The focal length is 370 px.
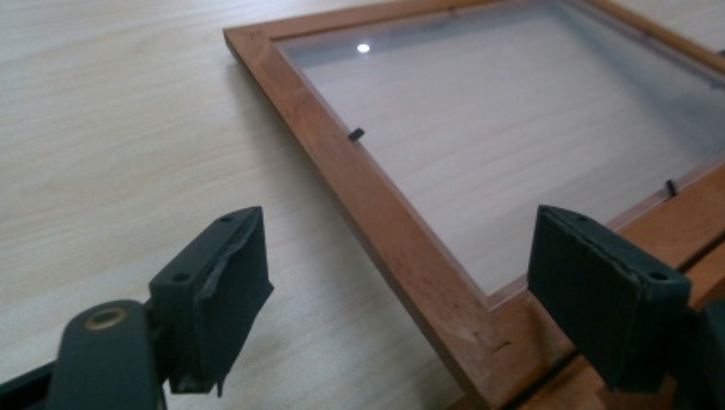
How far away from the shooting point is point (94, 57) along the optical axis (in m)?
0.18

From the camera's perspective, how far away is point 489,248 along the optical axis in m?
0.17

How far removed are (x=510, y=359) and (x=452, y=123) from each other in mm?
141

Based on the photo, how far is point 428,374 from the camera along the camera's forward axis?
13.5 cm

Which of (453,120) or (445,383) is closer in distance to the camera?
(445,383)

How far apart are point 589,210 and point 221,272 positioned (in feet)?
0.61

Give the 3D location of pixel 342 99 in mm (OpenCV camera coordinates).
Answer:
(-11, -56, 196)

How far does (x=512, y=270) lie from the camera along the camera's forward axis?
0.16 meters

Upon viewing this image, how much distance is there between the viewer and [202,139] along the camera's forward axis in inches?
6.62

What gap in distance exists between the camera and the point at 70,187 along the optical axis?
14.6cm

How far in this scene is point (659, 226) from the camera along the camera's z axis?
0.12 m

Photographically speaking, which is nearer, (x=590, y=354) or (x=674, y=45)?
(x=590, y=354)

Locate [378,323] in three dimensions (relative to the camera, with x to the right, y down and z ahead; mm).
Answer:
(6, 45, 141)

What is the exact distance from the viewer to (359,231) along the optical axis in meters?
0.11

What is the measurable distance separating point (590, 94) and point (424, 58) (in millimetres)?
114

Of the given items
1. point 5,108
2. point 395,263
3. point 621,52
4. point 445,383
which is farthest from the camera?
point 621,52

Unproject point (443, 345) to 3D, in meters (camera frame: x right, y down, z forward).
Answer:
(0.020, 0.034, 0.090)

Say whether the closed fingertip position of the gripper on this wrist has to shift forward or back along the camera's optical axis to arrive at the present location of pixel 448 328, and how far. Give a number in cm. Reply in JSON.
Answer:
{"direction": "back", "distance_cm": 2.2}

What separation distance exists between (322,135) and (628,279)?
110 millimetres

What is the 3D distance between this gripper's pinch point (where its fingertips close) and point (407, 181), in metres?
0.07

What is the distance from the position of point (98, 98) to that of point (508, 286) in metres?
0.20

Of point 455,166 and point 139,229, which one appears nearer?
point 139,229

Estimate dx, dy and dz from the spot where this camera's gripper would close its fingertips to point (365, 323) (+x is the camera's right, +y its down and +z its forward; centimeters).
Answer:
(-0.9, 3.7, 2.7)

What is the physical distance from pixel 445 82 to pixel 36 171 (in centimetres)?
20.1

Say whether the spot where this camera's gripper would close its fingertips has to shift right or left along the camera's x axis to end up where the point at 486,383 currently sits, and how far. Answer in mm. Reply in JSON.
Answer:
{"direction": "right", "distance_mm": 19}

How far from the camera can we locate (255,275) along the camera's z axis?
0.293 ft

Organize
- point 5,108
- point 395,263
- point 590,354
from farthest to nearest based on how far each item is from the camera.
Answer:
1. point 5,108
2. point 395,263
3. point 590,354
